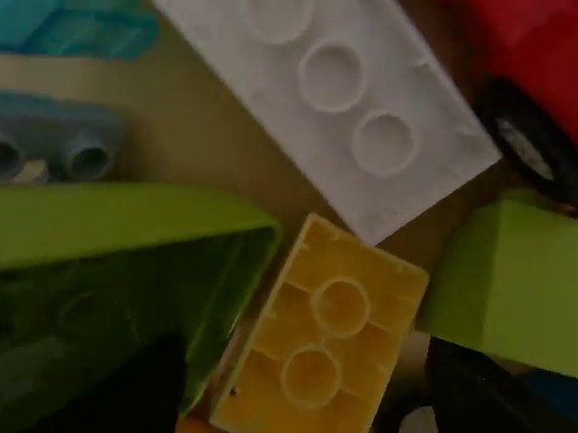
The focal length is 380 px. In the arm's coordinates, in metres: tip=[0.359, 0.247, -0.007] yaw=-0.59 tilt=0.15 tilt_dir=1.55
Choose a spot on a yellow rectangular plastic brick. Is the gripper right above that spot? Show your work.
Yellow rectangular plastic brick: pixel (340, 307)
Where the gripper would land: (306, 352)
Offset right in the image ≈ 0.009 m
Offset up in the image ≈ 0.012 m
Image right, in the arm's axes = (cos(yaw), sin(yaw)) = (cos(-0.59), sin(-0.59)) = (0.831, -0.556)
Image up, in the arm's axes = (-sin(yaw), cos(yaw)) = (0.556, 0.831)
Move = offset right · image right + offset up · image up = 0.009 · (0.831, -0.556) + 0.012 · (0.556, 0.831) = (0.014, 0.005) m
Goal = tip + move = (0.359, 0.247) + (0.014, 0.005) = (0.373, 0.252) m
Length of the move = √(0.014² + 0.005²) = 0.015 m
Lined up (within 0.02 m)? 0.015 < 0.02, so yes
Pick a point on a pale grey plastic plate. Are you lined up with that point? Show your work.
Pale grey plastic plate: pixel (369, 125)
Where the gripper would land: (306, 352)
Offset right in the image ≈ 0.013 m
Offset up in the image ≈ 0.056 m
Image right, in the arm's axes = (cos(yaw), sin(yaw)) = (cos(-0.59), sin(-0.59)) = (0.831, -0.556)
Image up, in the arm's axes = (-sin(yaw), cos(yaw)) = (0.556, 0.831)
Move = offset right · image right + offset up · image up = 0.013 · (0.831, -0.556) + 0.056 · (0.556, 0.831) = (0.042, 0.039) m
Goal = tip + move = (0.359, 0.247) + (0.042, 0.039) = (0.401, 0.286) m
Length of the move = √(0.042² + 0.039²) = 0.057 m
Lined up (within 0.02 m)? 0.057 ≥ 0.02, so no
